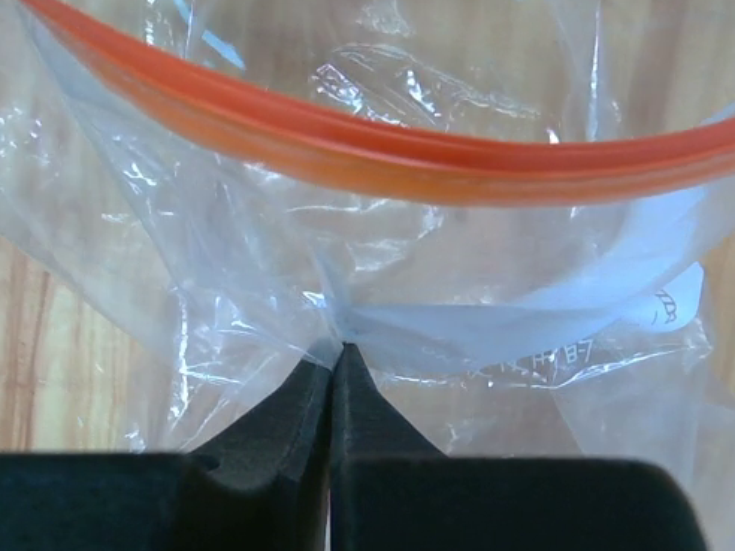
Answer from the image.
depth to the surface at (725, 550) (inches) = 9.1
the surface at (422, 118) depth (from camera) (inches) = 8.0
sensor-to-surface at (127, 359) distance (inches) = 8.1
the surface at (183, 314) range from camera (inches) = 8.2
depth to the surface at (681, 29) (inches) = 8.0
